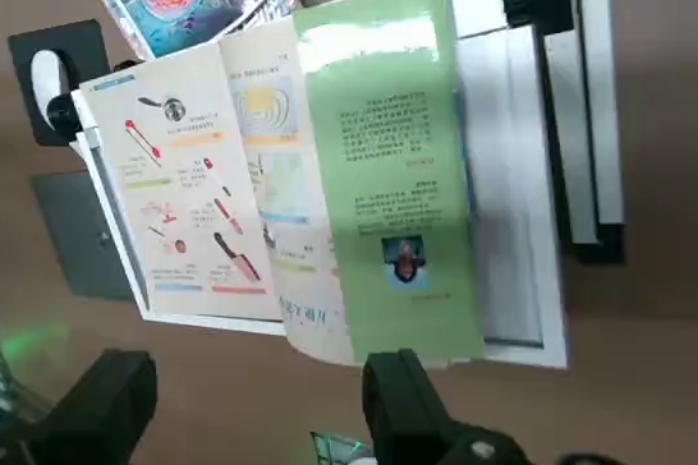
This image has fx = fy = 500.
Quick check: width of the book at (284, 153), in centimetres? around 24 centimeters
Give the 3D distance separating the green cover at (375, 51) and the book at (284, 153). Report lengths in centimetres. around 9 centimeters
